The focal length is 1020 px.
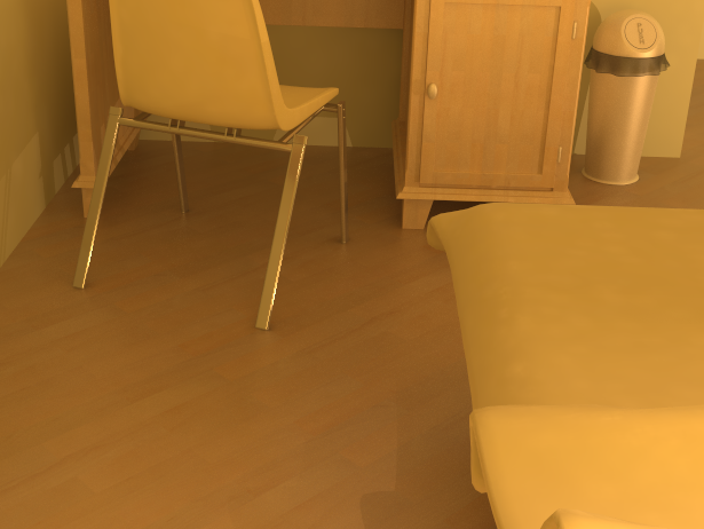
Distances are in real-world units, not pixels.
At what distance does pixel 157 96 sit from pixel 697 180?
6.01 ft

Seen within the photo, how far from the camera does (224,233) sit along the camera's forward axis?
2.80m

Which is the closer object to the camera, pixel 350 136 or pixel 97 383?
pixel 97 383

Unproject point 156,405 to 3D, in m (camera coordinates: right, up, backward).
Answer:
(-0.39, -0.28, -2.04)

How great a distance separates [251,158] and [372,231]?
687mm

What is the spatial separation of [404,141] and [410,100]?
46cm

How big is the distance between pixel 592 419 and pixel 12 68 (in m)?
1.92

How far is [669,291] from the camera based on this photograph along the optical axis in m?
1.62

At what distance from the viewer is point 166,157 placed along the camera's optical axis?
3326mm

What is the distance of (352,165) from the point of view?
3.31m

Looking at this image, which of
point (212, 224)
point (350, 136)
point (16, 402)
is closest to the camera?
point (16, 402)

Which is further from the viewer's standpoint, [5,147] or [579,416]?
[5,147]

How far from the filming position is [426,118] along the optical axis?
8.89 ft

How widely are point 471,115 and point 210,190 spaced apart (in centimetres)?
85

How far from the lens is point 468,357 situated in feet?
5.09

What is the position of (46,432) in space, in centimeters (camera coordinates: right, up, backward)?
(-58, -32, -195)

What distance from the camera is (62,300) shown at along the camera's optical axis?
242cm

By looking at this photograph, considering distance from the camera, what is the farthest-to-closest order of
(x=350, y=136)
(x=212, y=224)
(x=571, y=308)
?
1. (x=350, y=136)
2. (x=212, y=224)
3. (x=571, y=308)

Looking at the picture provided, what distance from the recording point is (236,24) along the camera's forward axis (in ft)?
7.12

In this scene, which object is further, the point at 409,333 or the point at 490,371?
the point at 409,333

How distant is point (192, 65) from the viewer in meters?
2.26

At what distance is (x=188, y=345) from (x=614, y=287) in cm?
101

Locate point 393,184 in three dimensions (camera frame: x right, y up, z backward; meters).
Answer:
(0.13, 0.25, -3.17)
